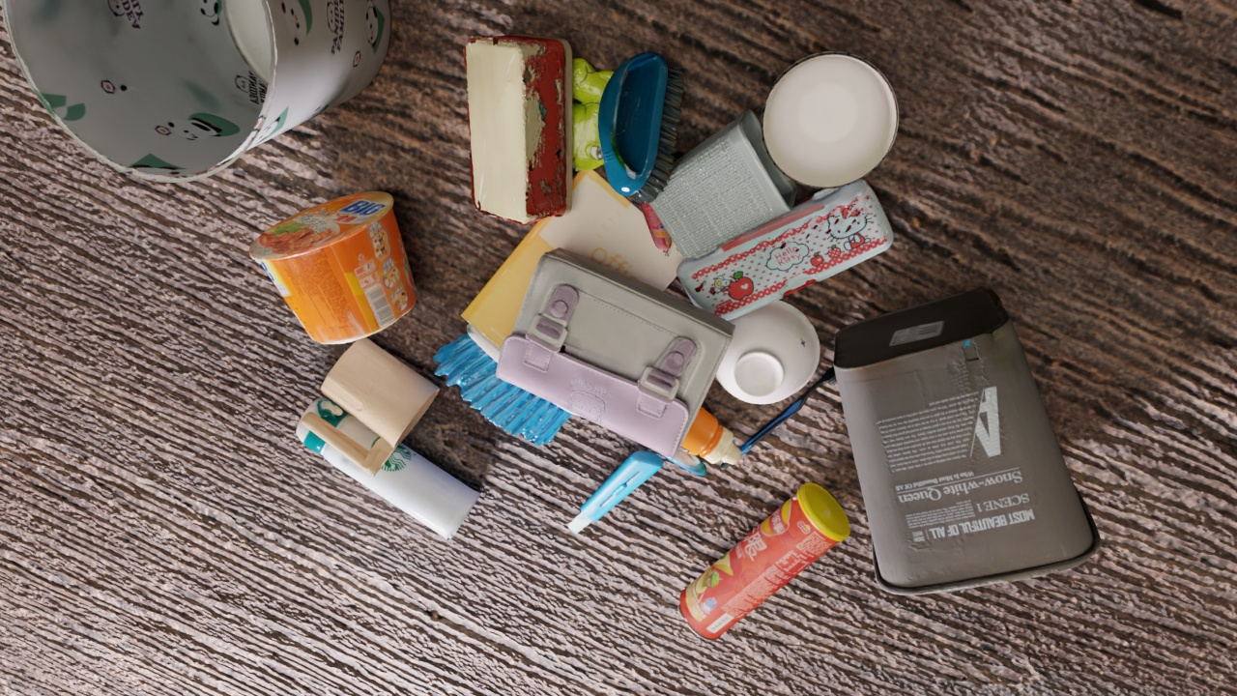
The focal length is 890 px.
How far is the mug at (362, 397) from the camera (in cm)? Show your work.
Edges: (399, 359), (337, 449)
Real size across the line of sight ≈ 12.3 cm
Size in the image = sqrt((399 - 337)^2 + (449 - 359)^2) = 109 px
Distance = focal length * real size / size in the image = 890 * 12.3 / 109 = 100.4 cm
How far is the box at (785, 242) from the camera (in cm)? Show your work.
Edges: (688, 296), (881, 206)
Real size across the line of sight ≈ 20.4 cm
Size in the image = sqrt((881 - 688)^2 + (296 - 206)^2) = 213 px
Distance = focal length * real size / size in the image = 890 * 20.4 / 213 = 85.2 cm
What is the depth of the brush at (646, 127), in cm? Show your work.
Edges: (651, 52), (629, 199)
Real size across the line of sight ≈ 13.4 cm
Size in the image = sqrt((651 - 629)^2 + (199 - 52)^2) = 149 px
Distance = focal length * real size / size in the image = 890 * 13.4 / 149 = 80.0 cm
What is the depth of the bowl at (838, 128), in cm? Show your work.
Edges: (762, 120), (898, 120)
Real size across the line of sight ≈ 12.2 cm
Size in the image = 898 - 762 = 136 px
Distance = focal length * real size / size in the image = 890 * 12.2 / 136 = 79.8 cm
